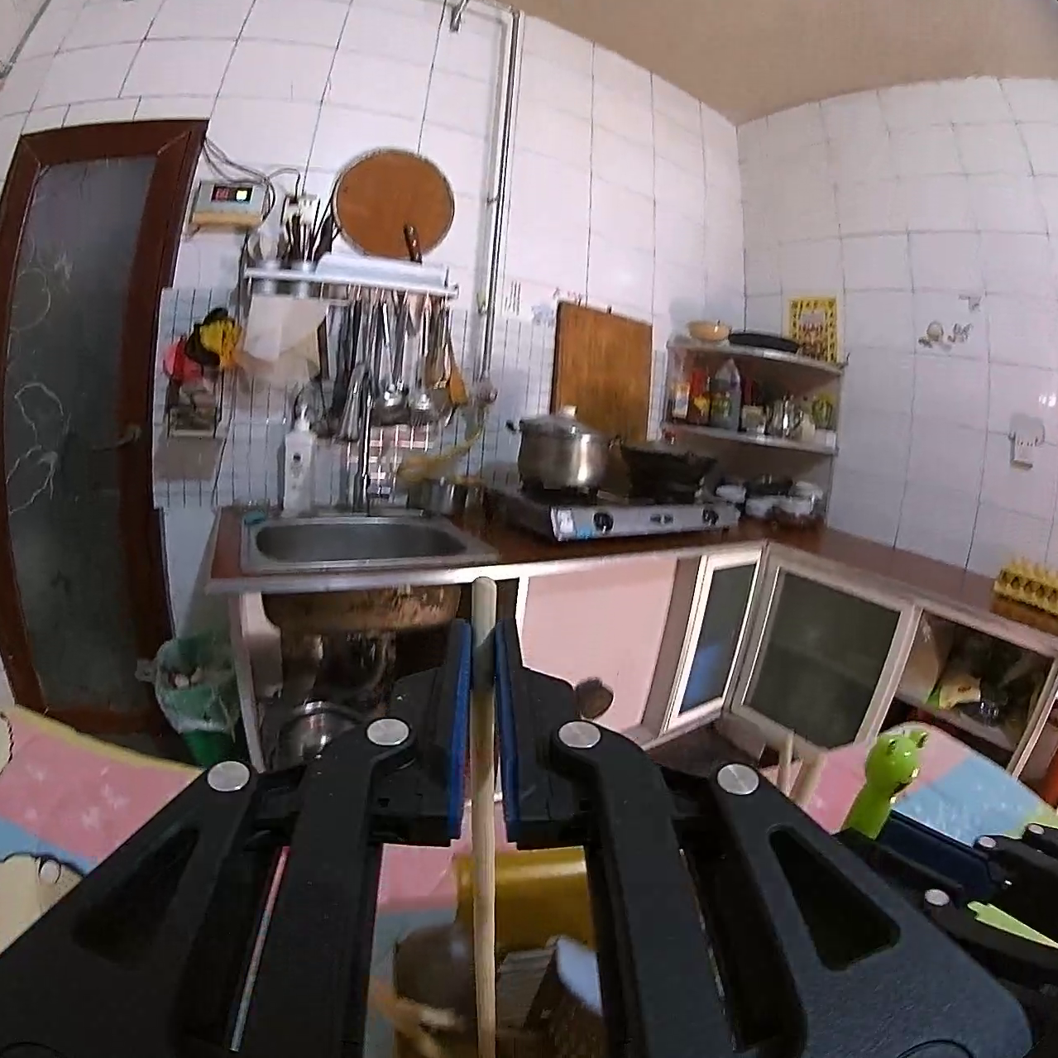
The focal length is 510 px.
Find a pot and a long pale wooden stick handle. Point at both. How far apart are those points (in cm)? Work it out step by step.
Pot: at (565, 455), depth: about 124.5 cm
Long pale wooden stick handle: at (482, 777), depth: about 10.1 cm
Difference across the image: about 28.2 cm
Depth difference = 124.5 - 10.1 = 114.4 cm
Straight-line distance = sqrt(difference across the image^2 + depth difference^2) = sqrt(28.2^2 + 114.4^2) = 117.8 cm
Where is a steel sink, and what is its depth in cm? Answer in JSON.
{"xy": [358, 542], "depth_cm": 108.8}
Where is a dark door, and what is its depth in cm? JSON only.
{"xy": [69, 414], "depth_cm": 102.4}
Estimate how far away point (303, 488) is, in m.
1.29
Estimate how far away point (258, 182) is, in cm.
106.8
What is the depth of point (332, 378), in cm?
127.7
